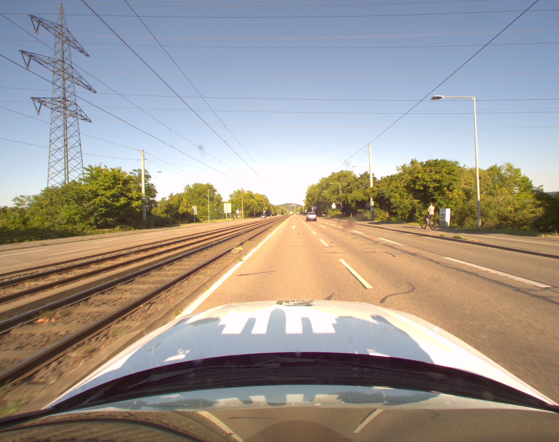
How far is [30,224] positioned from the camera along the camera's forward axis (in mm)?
23794

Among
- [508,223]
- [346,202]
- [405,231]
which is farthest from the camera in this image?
[346,202]

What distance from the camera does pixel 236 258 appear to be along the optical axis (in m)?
7.62

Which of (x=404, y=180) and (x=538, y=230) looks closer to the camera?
(x=538, y=230)

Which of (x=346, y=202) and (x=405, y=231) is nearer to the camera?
(x=405, y=231)

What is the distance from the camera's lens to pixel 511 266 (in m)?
5.78

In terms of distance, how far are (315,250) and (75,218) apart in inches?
1058

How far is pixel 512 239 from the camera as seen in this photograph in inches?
383

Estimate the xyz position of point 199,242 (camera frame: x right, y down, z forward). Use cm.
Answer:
(-486, 127, 1462)

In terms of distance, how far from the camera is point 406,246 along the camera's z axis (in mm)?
9797

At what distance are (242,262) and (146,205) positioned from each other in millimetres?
37300

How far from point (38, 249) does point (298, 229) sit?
59.8 ft

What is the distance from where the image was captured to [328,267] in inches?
250

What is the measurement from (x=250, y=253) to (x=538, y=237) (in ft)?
41.4

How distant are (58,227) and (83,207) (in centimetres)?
279

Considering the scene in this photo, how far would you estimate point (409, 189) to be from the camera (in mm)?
19613

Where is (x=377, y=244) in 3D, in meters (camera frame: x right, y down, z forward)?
(4.59, 1.08, 10.41)

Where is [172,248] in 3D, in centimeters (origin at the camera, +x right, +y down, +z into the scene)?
(-567, 142, 1274)

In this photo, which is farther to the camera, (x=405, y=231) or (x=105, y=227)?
(x=105, y=227)

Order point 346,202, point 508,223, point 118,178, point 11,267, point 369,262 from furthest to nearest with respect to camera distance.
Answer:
point 346,202
point 118,178
point 508,223
point 11,267
point 369,262

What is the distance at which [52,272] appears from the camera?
24.7 feet

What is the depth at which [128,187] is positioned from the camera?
1119 inches

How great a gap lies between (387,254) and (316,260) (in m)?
2.67
